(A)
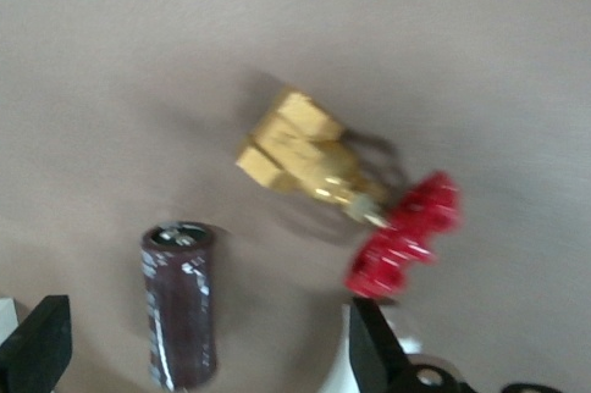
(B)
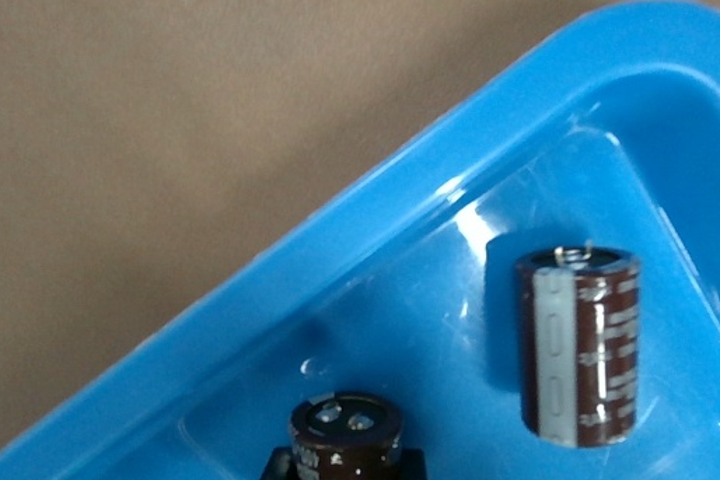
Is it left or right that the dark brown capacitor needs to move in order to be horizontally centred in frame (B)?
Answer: Left.
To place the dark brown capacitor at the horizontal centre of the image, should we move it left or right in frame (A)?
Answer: Right.
